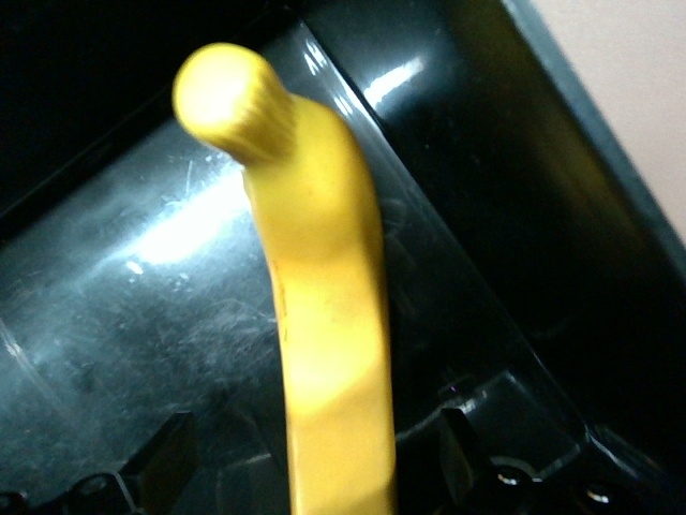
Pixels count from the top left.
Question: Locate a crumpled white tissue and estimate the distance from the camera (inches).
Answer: not in the image

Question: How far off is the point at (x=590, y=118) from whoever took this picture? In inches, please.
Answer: 2.5

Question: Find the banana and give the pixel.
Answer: (x=323, y=323)

